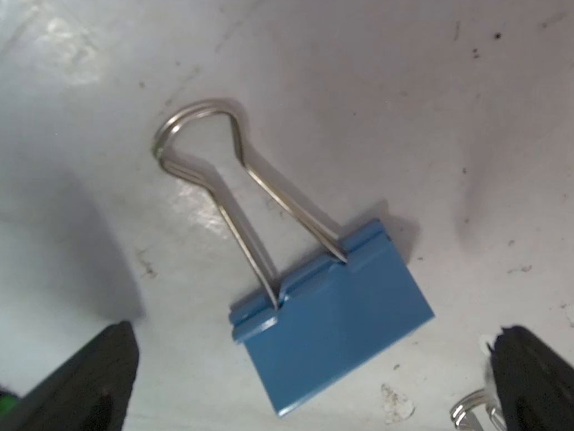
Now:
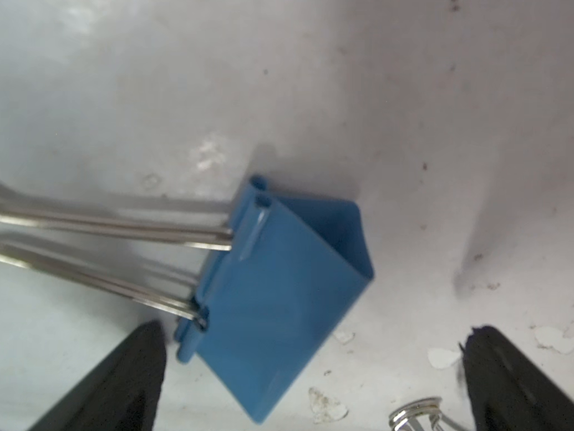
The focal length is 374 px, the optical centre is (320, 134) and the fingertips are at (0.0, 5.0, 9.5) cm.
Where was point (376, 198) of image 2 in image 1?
[430, 199]
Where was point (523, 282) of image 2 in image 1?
[549, 263]
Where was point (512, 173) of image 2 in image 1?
[528, 168]
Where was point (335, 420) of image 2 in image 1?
[403, 419]
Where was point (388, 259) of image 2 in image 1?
[440, 251]
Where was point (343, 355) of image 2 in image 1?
[409, 347]
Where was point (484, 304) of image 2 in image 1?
[520, 286]
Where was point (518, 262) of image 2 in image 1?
[543, 245]
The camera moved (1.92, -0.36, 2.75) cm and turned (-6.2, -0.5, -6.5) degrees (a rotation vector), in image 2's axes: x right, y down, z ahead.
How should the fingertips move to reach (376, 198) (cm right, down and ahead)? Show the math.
Same point in image 1: (430, 199)
Lens distortion: small
Corrected for the turn = (430, 199) rotated by (6.2, 0.5, 6.5) degrees = (426, 170)
Disparity in x = 426 - 376 = 50 px
Pixels from centre = 426 - 320 = 106 px
Depth = (focal length * move right - pixels from centre * move ahead) / disparity = (374 * 1.92 - 106 * 2.75) / 50 = (718.08 - 291.5) / 50 = 426.58 / 50 = 8.5 cm
Right of the camera = (x - centre x) * depth / focal length = (376 - 320) * 8.5 / 374 = 1.3 cm
Down from the camera = (y - centre y) * depth / focal length = (198 - 134) * 8.5 / 374 = 1.5 cm
Offset = (right, down, depth) - fingertips = (1.3, 1.5, 8.5) - (0.0, 5.0, 9.5) = (1.3, -3.5, -1.0) cm
Is that point where the fingertips would close? no
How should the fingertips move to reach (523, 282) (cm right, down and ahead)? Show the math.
Same point in image 1: (549, 263)
Lens distortion: small
Corrected for the turn = (549, 263) rotated by (6.2, 0.5, 6.5) degrees = (532, 244)
Disparity in y = 244 - 282 = -38 px
Pixels from centre = 244 - 134 = 110 px
Depth = (focal length * move down - pixels from centre * move ahead) / disparity = (374 * (-0.36) - 110 * 2.75) / (-38) = (-134.64 - 302.5) / (-38) = -437.14 / (-38) = 11.5 cm
Right of the camera: about 6.2 cm
Down from the camera: about 4.3 cm
Offset = (right, down, depth) - fingertips = (6.2, 4.3, 11.5) - (0.0, 5.0, 9.5) = (6.2, -0.7, 2.0) cm
Is that point where the fingertips would close? no
